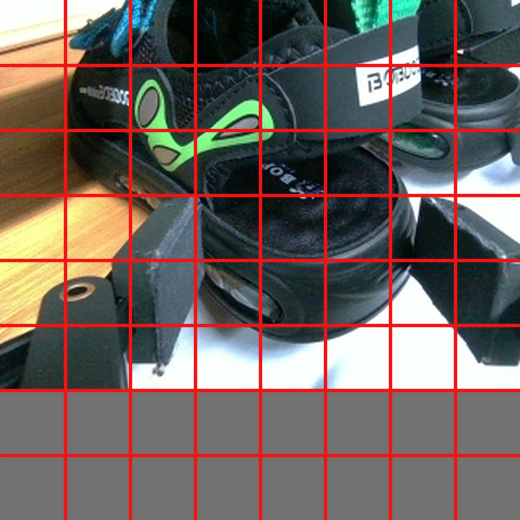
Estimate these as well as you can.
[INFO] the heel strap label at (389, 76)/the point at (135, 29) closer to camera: The heel strap label at (389, 76)
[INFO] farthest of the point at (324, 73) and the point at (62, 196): The point at (62, 196)
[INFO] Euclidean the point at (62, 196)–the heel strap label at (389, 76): 0.141 metres
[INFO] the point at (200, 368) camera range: 0.115 metres
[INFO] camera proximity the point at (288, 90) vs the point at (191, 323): The point at (288, 90)
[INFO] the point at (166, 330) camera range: 0.071 metres
